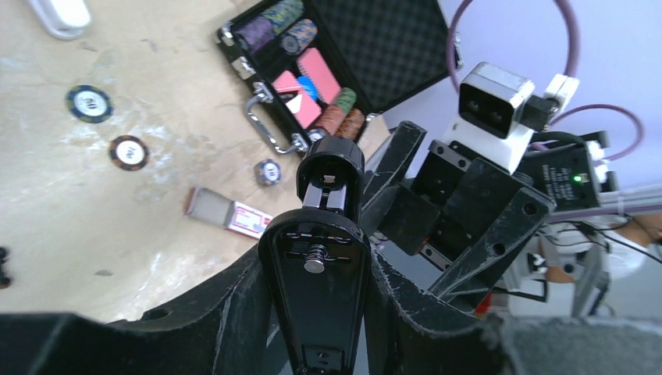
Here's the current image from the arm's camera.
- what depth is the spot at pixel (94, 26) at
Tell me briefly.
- About 36.0 cm from the camera.
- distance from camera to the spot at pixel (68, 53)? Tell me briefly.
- Estimated at 33.8 cm.
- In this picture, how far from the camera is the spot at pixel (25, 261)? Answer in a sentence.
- It's roughly 28.7 cm from the lens.
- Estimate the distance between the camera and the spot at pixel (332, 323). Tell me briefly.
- 13.9 cm.
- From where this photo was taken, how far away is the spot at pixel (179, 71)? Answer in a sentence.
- That's 43.1 cm.
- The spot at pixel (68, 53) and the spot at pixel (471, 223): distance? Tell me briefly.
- Best guess: 41.7 cm.
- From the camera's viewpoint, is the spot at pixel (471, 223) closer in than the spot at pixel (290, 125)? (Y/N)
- Y
